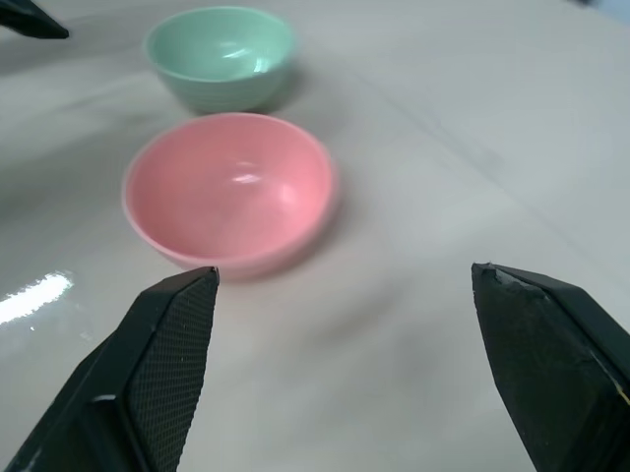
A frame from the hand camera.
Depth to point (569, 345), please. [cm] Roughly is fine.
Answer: 6
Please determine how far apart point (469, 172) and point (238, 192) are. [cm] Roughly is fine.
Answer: 20
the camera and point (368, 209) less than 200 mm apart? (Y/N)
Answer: N
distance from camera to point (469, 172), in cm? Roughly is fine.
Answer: 34
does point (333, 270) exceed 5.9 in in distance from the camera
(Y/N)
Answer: Y
